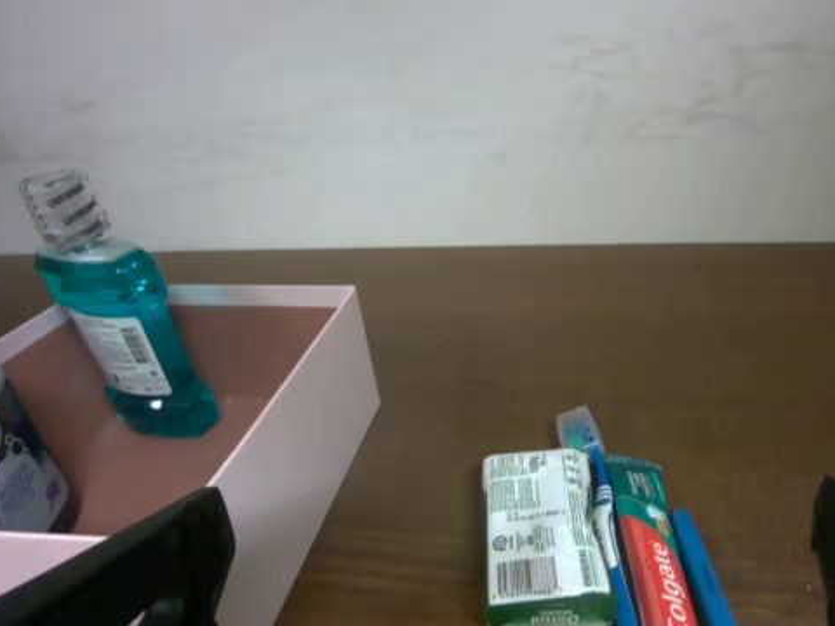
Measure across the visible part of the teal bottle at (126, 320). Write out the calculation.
Actual span ≈ 17.8 cm
Endpoints: (44, 174), (192, 437)
Span in pixels = √((192 - 44)² + (437 - 174)²) = 302 px
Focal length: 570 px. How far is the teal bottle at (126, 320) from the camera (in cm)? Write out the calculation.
Depth = focal length · actual span / span in pixels = 570 · 17.8 / 302 = 33.6 cm
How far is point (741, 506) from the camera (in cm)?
30.4
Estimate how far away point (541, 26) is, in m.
0.521
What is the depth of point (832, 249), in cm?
58.0
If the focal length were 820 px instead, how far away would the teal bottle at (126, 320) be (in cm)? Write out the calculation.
Depth = focal length · actual span / span in pixels = 820 · 17.8 / 302 = 48.3 cm
